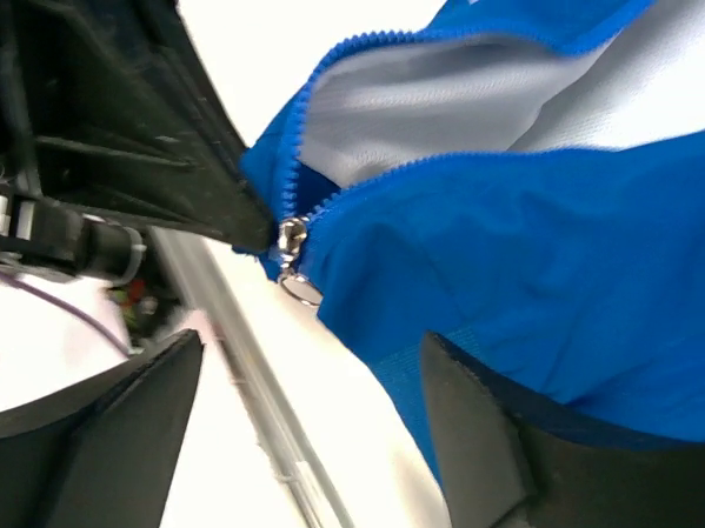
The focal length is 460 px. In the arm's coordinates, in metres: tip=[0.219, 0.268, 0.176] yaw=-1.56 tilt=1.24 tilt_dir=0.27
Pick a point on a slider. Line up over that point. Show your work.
Slider: pixel (292, 239)
Where the gripper would land: (348, 348)
Gap right in the image ≈ -0.006 m
Gap up in the image ≈ 0.034 m
Image right, in the arm's axes = (cos(yaw), sin(yaw)) = (cos(-1.56), sin(-1.56)) = (0.011, -1.000)
Image up, in the arm's axes = (-sin(yaw), cos(yaw)) = (1.000, 0.011)
Move = gap right × image right + gap up × image up = -0.006 × (0.011, -1.000) + 0.034 × (1.000, 0.011) = (0.034, 0.006) m
New position = tip + move = (0.219, 0.268) + (0.034, 0.006) = (0.253, 0.274) m
Distance to move = √(0.034² + 0.006²) = 0.035 m
Lined up to begin with (within 0.02 m)? 0.035 ≥ 0.02, so no
